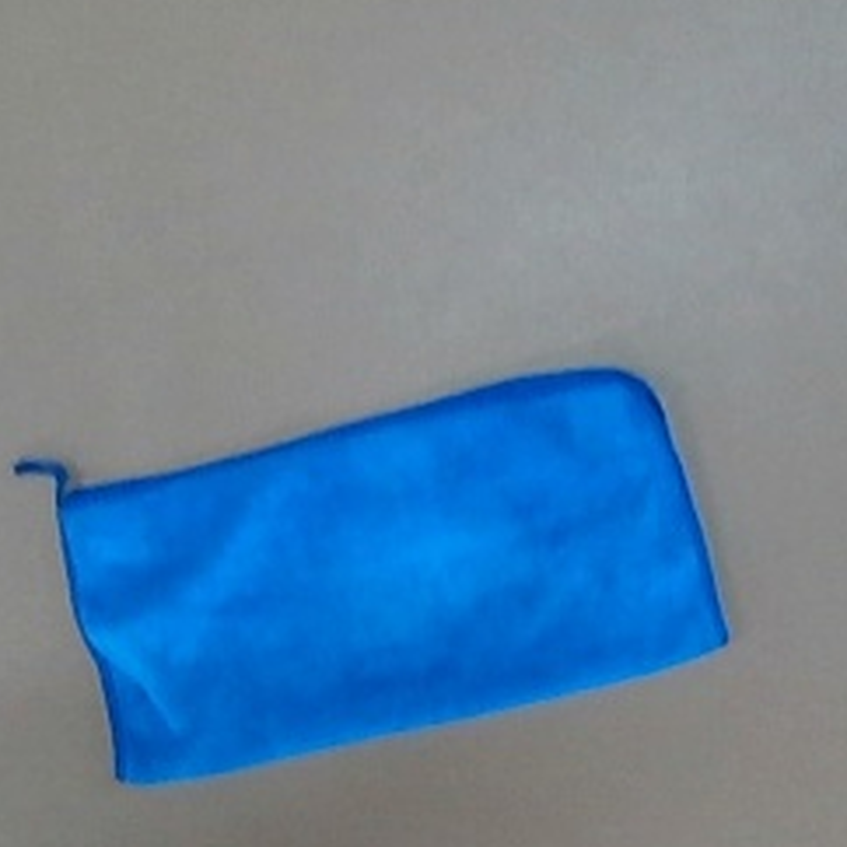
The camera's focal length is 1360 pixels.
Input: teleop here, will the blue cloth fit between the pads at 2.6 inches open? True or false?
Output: False
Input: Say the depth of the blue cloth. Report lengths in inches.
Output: 25.1 inches
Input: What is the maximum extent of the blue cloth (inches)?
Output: 11.5 inches
